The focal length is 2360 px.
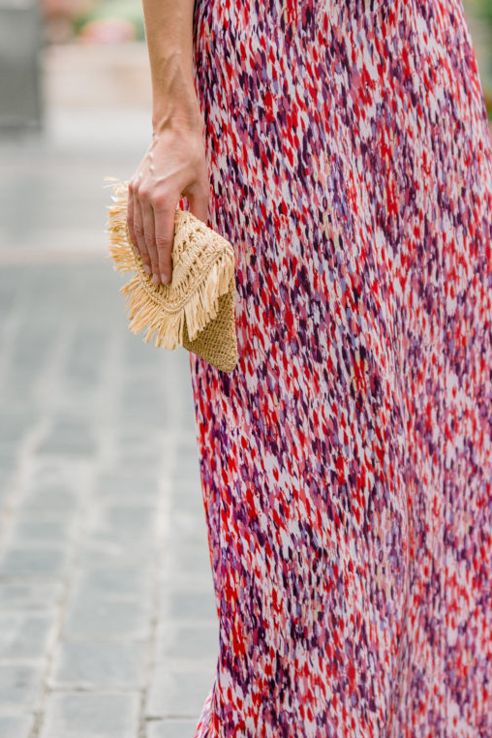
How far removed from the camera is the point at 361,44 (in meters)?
3.38

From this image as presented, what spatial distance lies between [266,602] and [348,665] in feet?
0.50

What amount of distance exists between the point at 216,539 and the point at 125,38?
41.1m

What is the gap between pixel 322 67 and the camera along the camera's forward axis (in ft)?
11.0

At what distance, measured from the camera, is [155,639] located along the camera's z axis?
18.4 feet

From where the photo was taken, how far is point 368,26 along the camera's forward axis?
338 cm

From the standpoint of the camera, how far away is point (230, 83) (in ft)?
10.9

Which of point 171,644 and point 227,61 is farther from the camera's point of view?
point 171,644

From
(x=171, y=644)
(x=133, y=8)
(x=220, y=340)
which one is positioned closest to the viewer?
(x=220, y=340)

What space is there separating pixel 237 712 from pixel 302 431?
0.44 metres

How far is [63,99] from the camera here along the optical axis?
34819 millimetres

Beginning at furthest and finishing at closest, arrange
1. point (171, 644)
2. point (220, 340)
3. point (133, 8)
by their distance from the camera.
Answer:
point (133, 8), point (171, 644), point (220, 340)

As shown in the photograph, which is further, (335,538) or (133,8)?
(133,8)

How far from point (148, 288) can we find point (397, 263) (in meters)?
0.37

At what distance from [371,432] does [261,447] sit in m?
0.16

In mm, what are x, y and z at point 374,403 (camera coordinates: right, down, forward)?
(186, 50, 3429)

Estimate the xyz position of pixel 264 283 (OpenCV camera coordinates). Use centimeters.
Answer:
(3, -12, 338)

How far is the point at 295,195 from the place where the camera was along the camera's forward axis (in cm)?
335

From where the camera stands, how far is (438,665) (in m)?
3.76

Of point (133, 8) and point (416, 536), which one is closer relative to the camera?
point (416, 536)

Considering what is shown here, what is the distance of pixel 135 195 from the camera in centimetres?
334

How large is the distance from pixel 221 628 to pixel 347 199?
2.20 feet

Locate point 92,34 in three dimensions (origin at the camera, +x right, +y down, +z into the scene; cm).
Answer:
(-293, -639, 4518)
